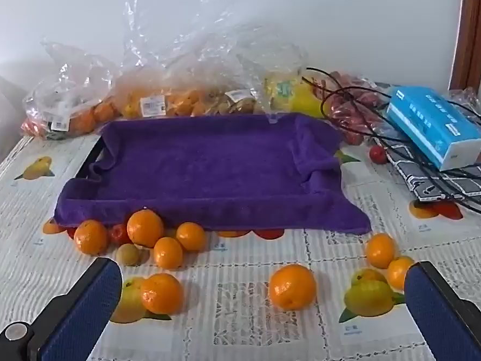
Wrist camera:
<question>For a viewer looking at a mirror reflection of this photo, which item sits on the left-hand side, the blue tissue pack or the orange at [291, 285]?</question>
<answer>The blue tissue pack</answer>
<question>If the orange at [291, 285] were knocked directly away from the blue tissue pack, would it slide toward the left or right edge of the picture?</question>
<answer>Left</answer>
